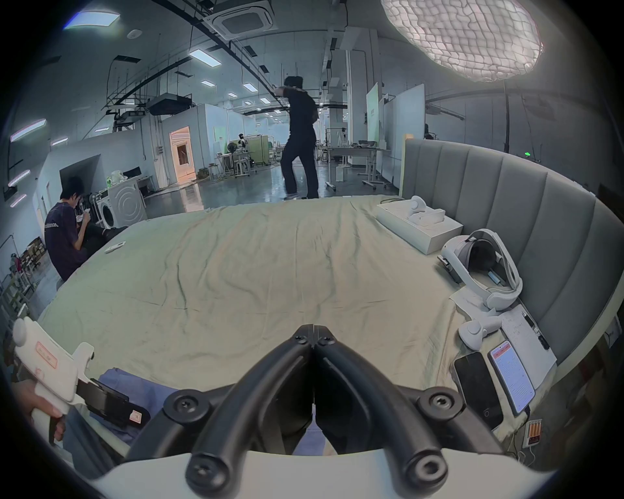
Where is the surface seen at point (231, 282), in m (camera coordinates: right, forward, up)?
(-0.204, 0.436, -0.084)

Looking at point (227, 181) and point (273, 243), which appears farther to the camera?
point (227, 181)

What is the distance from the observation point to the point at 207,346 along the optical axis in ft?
0.921

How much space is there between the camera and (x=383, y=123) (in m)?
3.165

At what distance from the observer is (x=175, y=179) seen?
18.989 feet

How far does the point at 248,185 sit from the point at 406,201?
4.117 meters

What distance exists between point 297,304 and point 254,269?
175 mm

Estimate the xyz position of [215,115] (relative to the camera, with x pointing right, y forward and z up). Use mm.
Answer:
(-3677, 5243, 5161)

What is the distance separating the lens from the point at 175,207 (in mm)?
3300

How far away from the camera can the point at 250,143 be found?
582.3 centimetres

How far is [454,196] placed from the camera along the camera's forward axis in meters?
0.551

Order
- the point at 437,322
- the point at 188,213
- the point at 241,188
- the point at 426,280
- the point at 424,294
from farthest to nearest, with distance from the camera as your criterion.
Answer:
1. the point at 241,188
2. the point at 188,213
3. the point at 426,280
4. the point at 424,294
5. the point at 437,322

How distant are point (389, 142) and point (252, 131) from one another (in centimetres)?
518.1

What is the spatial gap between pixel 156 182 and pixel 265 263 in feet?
26.135

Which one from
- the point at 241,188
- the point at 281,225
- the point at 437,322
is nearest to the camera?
the point at 437,322

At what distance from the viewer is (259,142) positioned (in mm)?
5820

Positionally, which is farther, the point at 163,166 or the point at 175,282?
the point at 163,166

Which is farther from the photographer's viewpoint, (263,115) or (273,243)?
(263,115)

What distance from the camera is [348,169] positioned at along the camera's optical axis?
5.067m

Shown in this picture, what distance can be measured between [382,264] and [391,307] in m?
0.148

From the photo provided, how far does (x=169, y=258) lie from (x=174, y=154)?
26.004 ft

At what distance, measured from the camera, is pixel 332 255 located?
0.526 m

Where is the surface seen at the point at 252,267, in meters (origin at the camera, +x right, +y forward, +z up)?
(-0.163, 0.490, -0.049)
